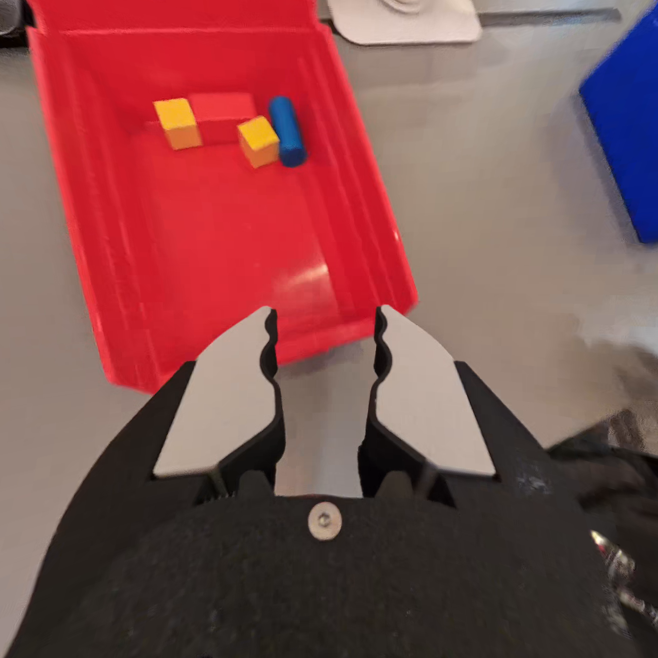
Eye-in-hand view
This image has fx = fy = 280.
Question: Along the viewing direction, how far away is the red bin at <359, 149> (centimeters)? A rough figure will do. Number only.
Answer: 23

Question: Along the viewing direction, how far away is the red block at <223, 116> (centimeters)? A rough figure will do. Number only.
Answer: 28

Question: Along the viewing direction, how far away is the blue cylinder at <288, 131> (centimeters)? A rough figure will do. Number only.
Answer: 29

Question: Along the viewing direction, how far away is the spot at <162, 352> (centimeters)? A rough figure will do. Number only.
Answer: 24

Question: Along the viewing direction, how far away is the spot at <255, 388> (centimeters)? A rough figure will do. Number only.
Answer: 8

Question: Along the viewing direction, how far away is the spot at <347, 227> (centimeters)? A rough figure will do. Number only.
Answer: 28

